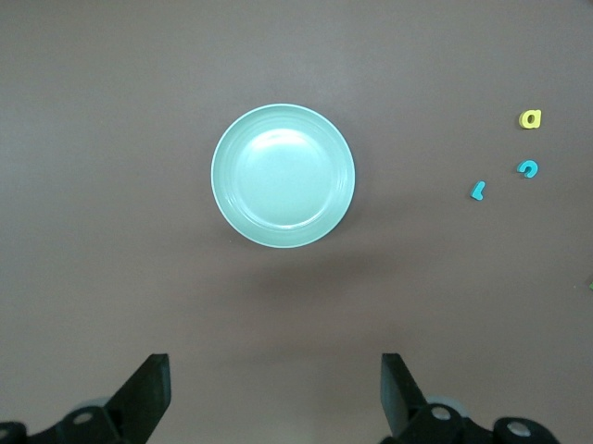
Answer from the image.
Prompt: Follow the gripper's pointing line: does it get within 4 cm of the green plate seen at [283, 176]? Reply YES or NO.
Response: NO.

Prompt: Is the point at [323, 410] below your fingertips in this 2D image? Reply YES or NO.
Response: YES.

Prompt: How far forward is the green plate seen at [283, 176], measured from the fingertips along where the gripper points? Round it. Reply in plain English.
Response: 35 cm along the approach axis.

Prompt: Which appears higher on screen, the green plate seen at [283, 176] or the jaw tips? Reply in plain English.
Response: The green plate seen at [283, 176] is higher in the picture.

